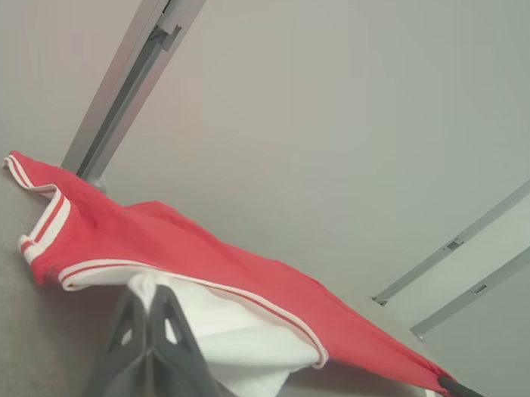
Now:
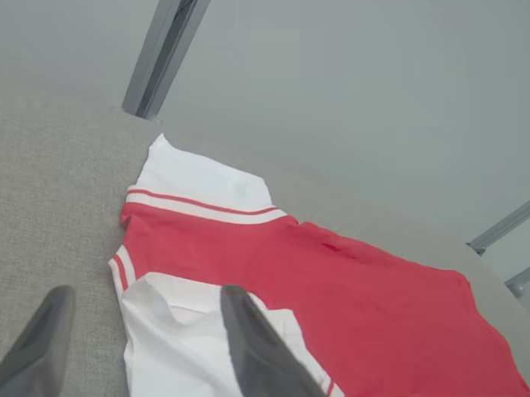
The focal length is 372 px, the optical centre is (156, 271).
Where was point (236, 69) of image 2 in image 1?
[185, 137]
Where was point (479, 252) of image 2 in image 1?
[382, 303]
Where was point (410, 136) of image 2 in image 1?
[337, 206]
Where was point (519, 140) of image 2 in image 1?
[420, 211]
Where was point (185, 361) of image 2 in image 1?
out of view
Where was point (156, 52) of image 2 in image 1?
[103, 113]
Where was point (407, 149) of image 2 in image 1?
[332, 217]
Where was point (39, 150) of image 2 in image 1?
[5, 288]
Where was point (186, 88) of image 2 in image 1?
[133, 151]
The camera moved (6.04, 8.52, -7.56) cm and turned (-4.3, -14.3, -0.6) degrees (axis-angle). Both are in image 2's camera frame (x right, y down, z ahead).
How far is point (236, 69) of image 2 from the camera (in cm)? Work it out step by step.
In image 1: (185, 137)
Lens distortion: small
Corrected for the turn = (185, 137) rotated by (4.3, 14.3, 0.6) degrees = (287, 97)
Parallax in x = 287 - 236 = 51 px
Pixels from centre = 287 - 156 = 131 px
Depth = (focal length * move right - pixels from centre * move ahead) / parallax = (372 * 6.04 - 131 * (-7.56)) / 51 = (2246.88 - (-990.36)) / 51 = 3237.24 / 51 = 63.5 cm
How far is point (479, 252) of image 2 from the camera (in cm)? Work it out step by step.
In image 1: (382, 303)
Lens distortion: too large to triangulate
Estimated depth: about 102.0 cm
